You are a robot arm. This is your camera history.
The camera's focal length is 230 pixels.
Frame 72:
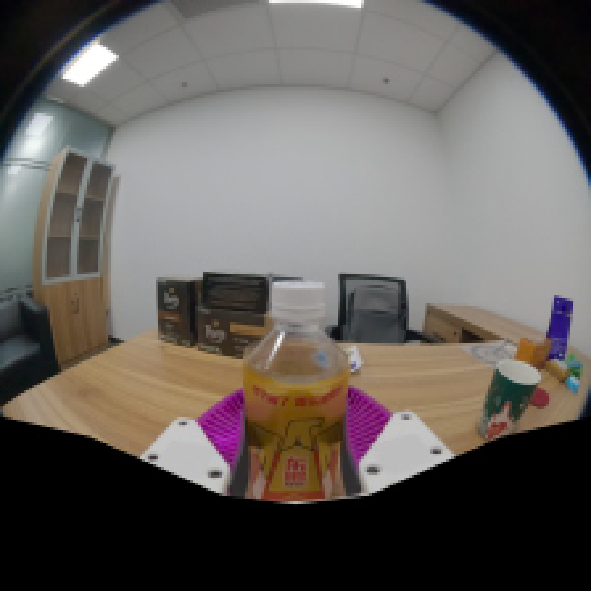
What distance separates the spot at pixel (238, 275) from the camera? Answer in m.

0.42 meters

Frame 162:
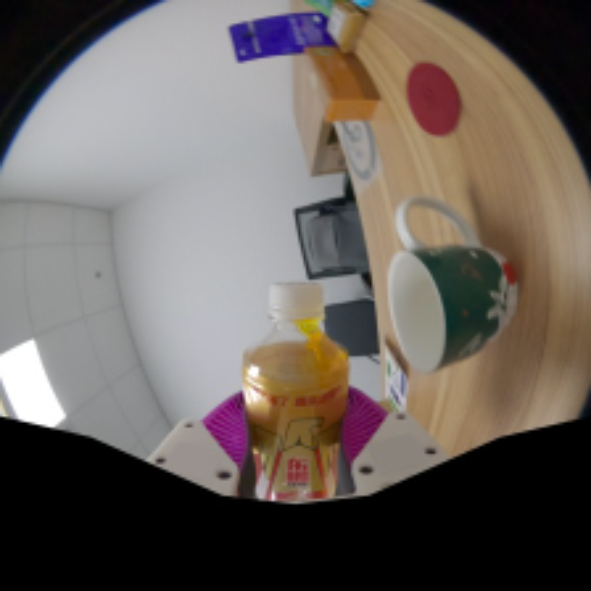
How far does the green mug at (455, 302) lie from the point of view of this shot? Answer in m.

0.11 meters

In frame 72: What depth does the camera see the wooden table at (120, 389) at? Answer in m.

0.25 meters

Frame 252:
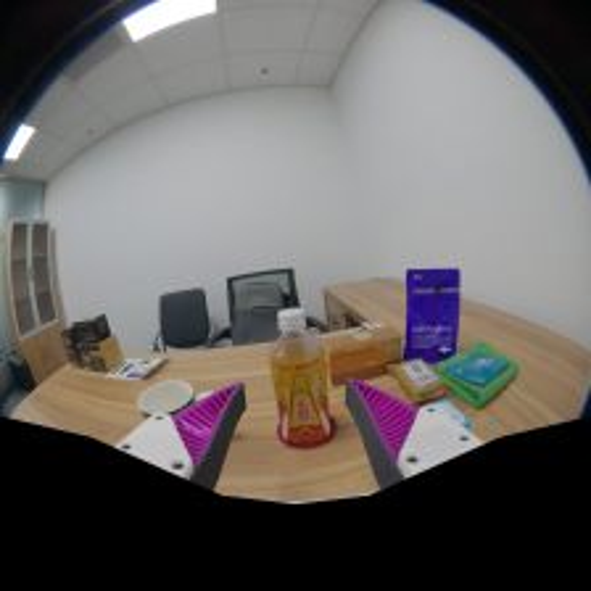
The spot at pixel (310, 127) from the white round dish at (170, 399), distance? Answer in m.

1.97 meters

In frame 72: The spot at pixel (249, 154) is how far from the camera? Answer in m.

1.48 meters

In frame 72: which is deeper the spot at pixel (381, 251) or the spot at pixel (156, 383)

the spot at pixel (381, 251)

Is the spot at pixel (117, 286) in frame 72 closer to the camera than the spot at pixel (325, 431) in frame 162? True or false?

false

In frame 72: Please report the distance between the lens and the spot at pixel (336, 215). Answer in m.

1.54 meters

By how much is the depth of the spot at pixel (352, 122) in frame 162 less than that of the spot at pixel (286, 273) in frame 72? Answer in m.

1.24 meters

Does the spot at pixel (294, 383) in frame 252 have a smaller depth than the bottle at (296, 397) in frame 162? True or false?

false

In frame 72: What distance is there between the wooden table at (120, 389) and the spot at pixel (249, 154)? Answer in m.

1.72 meters

